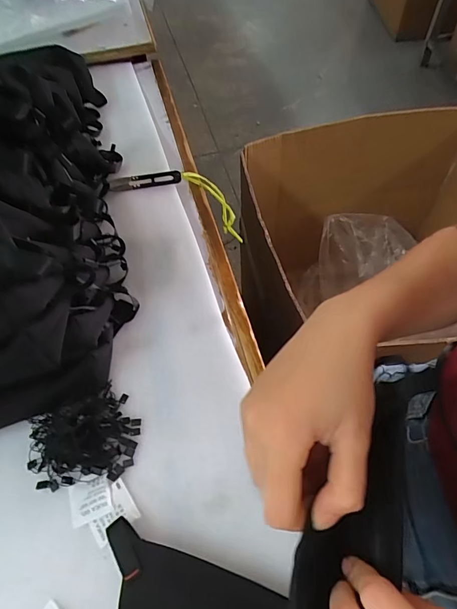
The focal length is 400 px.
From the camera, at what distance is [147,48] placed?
711 mm

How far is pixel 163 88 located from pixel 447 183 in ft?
2.79

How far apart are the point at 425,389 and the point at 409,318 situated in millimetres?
132

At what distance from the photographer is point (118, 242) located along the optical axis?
496mm

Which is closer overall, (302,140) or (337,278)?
(302,140)

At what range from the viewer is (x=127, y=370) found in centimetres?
43.5

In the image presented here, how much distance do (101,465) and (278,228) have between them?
0.88 metres

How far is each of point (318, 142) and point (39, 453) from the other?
85.7cm

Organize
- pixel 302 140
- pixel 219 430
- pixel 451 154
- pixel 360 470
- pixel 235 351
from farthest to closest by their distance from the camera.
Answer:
pixel 451 154 → pixel 302 140 → pixel 235 351 → pixel 219 430 → pixel 360 470

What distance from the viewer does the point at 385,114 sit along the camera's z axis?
92.0 cm

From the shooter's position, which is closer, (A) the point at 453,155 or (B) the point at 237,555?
(B) the point at 237,555

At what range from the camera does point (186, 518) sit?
357 mm

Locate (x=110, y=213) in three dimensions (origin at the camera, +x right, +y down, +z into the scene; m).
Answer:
(-0.154, -0.119, 0.516)

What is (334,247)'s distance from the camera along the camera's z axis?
111.7 centimetres

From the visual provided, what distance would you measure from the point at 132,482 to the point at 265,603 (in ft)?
0.51

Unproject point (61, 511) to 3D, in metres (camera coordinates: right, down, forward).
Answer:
(-0.154, 0.191, 0.365)

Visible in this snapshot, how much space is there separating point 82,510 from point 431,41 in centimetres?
264.1

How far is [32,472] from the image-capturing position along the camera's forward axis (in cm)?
38.3

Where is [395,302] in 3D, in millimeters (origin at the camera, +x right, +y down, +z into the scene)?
(115, -2, 272)

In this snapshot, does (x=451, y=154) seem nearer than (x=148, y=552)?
No

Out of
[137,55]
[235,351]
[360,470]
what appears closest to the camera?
[360,470]

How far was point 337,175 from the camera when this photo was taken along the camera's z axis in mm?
1041

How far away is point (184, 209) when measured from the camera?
540 millimetres
